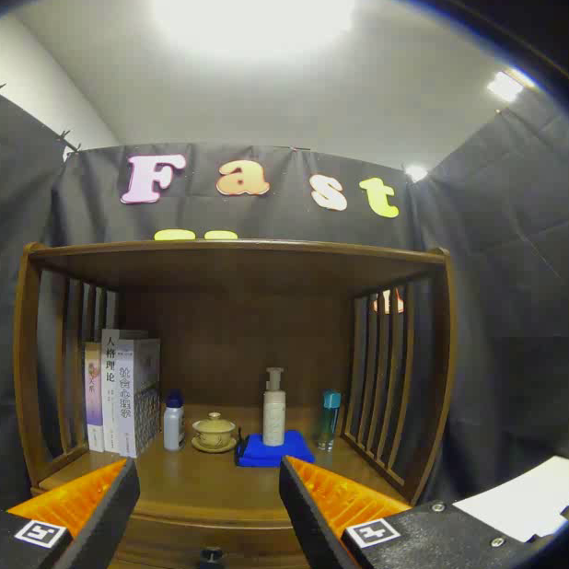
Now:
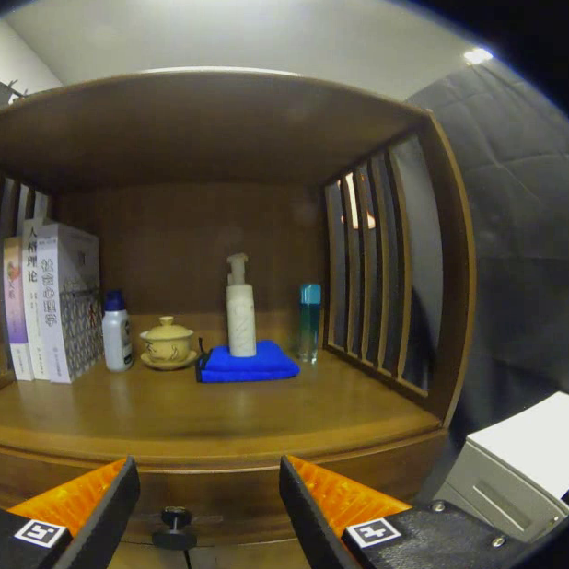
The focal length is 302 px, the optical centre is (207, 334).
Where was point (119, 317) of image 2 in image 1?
[177, 412]
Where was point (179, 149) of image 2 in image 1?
[234, 280]
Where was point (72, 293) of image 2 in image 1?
[141, 391]
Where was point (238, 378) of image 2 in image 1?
[267, 464]
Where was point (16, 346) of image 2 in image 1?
[92, 426]
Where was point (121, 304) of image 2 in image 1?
[179, 402]
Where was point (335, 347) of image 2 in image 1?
[349, 437]
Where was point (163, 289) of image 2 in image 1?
[212, 385]
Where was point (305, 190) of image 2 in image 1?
[338, 301]
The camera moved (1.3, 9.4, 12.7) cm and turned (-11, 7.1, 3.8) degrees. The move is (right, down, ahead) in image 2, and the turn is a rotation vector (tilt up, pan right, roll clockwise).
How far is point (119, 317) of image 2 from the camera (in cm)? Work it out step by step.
Same point in image 1: (177, 412)
Lens distortion: too large to triangulate
Depth ≈ 42.1 cm
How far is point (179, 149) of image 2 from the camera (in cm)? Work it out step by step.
Same point in image 1: (234, 280)
Lens distortion: too large to triangulate
Depth ≈ 33.9 cm
